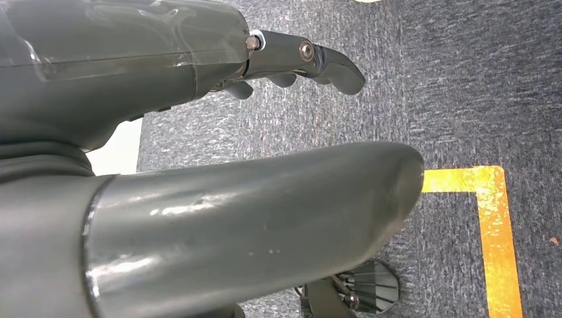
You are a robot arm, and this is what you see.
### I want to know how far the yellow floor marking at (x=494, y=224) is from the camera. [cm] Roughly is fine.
40 cm

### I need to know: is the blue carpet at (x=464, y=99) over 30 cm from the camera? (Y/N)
Y

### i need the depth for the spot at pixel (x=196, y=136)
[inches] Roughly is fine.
31 in

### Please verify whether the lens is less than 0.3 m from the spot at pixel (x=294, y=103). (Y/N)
N

